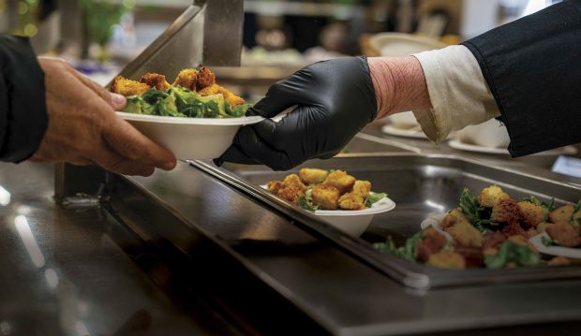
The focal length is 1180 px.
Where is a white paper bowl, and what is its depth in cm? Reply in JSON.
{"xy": [190, 133], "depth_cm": 110.1}
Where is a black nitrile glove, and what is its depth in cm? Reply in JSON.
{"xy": [313, 117], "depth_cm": 116.4}
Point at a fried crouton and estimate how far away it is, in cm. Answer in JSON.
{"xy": [224, 93], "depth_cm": 118.5}
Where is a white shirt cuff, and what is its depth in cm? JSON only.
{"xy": [454, 92], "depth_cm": 130.3}
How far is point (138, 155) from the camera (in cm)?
109.1
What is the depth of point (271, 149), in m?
1.170
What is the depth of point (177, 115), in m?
1.109
